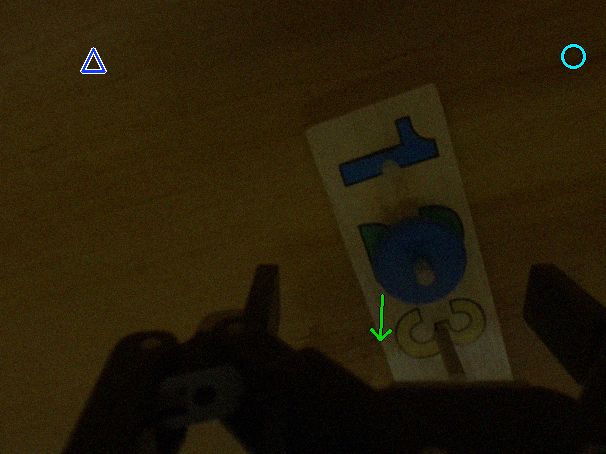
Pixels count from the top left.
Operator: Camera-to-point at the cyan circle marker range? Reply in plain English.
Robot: The depth at the point at the cyan circle marker is 17.4 cm.
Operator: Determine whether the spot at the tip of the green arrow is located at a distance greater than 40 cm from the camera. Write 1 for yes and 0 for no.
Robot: 0
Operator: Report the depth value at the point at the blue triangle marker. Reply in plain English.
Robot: The point at the blue triangle marker appears at a camera distance of 18.8 cm.
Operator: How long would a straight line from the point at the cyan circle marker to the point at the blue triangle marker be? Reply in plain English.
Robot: A string stretched from the point at the cyan circle marker to the point at the blue triangle marker would measure 18.7 cm.
